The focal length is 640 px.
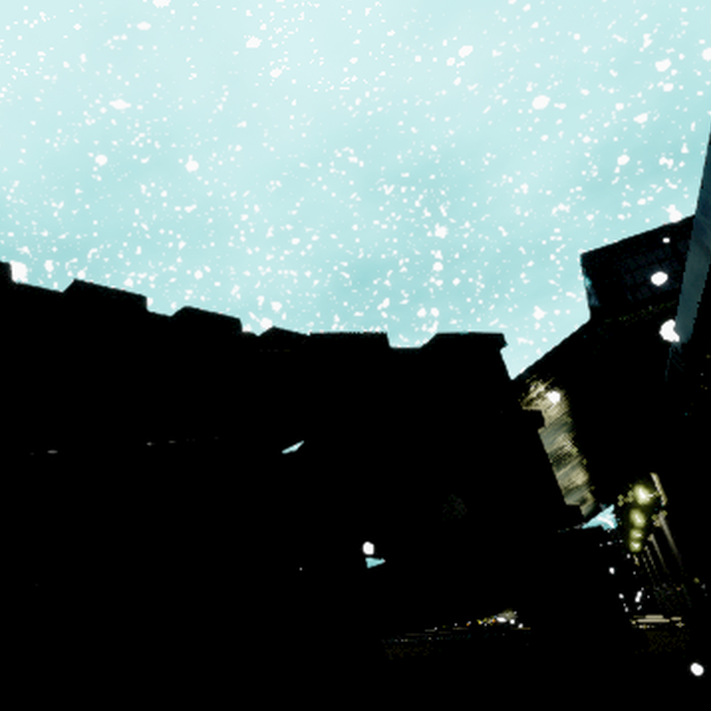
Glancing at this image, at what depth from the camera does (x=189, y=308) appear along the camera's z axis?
1.50 m

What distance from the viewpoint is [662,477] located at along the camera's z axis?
10478 mm

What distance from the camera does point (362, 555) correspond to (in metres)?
2.02

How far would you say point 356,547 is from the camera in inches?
79.9

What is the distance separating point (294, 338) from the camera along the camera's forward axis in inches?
69.1

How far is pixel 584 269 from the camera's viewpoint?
50.2 ft

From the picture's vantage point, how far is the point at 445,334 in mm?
1421

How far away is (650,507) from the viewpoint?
16.1 metres
